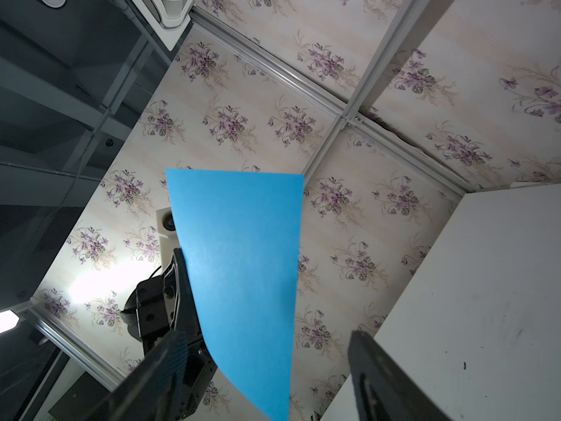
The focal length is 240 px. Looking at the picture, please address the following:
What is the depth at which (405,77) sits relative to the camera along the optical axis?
0.517m

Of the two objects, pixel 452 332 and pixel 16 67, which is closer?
pixel 452 332

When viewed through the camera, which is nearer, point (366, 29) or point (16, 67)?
point (366, 29)

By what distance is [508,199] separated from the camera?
538mm

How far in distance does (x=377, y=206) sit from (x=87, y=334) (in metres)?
0.996

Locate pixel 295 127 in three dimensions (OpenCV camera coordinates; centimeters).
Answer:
(4.3, -23.8, 73.0)

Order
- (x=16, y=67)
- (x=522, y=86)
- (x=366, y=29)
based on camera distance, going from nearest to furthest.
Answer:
(x=522, y=86), (x=366, y=29), (x=16, y=67)

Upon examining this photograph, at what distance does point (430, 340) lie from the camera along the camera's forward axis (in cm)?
49.9

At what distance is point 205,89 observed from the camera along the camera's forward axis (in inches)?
28.87

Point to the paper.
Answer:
[244, 255]

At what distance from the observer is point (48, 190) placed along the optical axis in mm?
2048

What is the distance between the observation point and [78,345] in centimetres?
71.0

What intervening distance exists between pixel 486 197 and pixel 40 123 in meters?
3.178

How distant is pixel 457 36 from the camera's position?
390 mm

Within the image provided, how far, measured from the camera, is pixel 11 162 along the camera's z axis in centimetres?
174.0

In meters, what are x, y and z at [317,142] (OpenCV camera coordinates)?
(0.111, -0.191, 0.728)

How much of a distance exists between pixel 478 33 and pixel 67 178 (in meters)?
3.012

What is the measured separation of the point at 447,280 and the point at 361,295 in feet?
0.758
